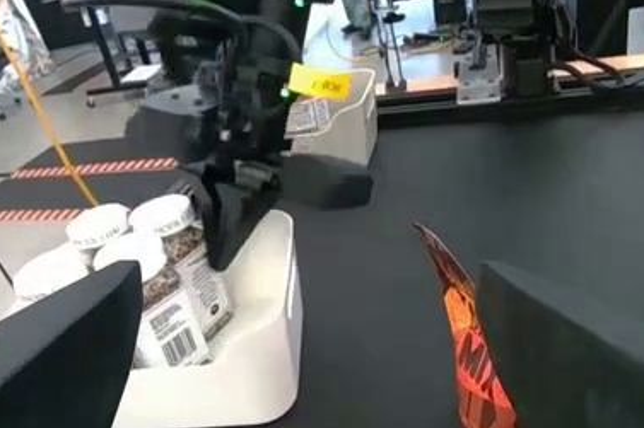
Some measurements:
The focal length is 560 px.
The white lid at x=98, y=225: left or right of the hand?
Left.

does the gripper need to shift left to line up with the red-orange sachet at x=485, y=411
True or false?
False.

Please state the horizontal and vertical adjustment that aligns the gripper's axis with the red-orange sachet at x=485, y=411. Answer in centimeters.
Right: 10.5 centimeters; down: 14.6 centimeters.

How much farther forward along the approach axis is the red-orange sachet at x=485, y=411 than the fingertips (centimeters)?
13.2 centimeters.

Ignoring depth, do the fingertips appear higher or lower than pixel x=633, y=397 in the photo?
Higher.

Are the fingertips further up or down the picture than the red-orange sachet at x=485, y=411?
Up.

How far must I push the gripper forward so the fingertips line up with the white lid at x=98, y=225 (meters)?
0.255 meters.

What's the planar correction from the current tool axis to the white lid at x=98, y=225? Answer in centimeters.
Left: 12.3 centimeters; down: 9.4 centimeters.

